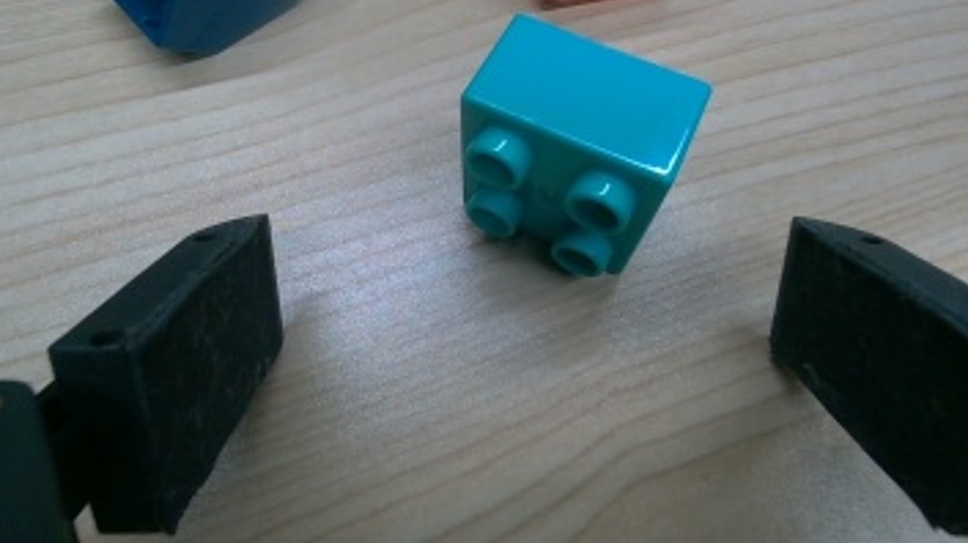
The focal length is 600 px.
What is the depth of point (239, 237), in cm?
8.0
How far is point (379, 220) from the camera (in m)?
0.112
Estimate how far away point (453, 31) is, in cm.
13.4
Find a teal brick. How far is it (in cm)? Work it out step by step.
Pixel: (579, 146)
Edge pixels: (460, 104), (668, 191)
Span in the image = √((668 − 460)² + (191 − 104)²) = 225 px
Actual span ≈ 3.2 cm
Distance from the camera = focal length × actual span / span in the image = 600 × 3.2 / 225 = 8.5 cm
